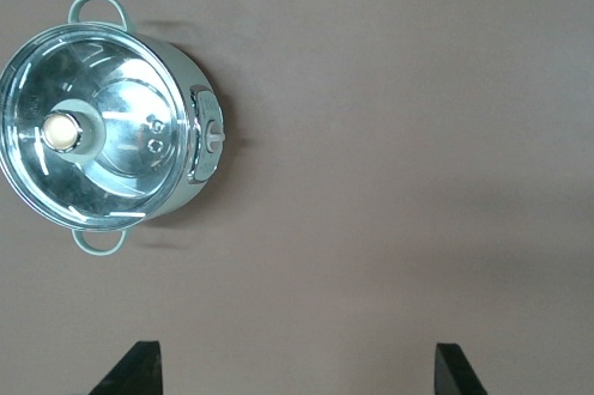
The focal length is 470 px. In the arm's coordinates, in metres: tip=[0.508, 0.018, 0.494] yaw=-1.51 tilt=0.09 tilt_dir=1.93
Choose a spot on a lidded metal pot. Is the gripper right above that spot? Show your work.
Lidded metal pot: pixel (103, 128)
Where the gripper would land: (349, 196)
Gap right in the picture ≈ -0.261 m
Gap up in the picture ≈ 0.099 m
Picture right, in the arm's axes = (cos(yaw), sin(yaw)) = (cos(-1.51), sin(-1.51)) = (0.061, -0.998)
Picture up, in the arm's axes = (-sin(yaw), cos(yaw)) = (0.998, 0.061)
Move = gap right × picture right + gap up × picture up = -0.261 × (0.061, -0.998) + 0.099 × (0.998, 0.061) = (0.083, 0.267) m
Goal = tip + move = (0.508, 0.018) + (0.083, 0.267) = (0.591, 0.285) m
Distance to move = √(0.083² + 0.267²) = 0.280 m
Lined up (within 0.02 m)? 0.280 ≥ 0.02, so no
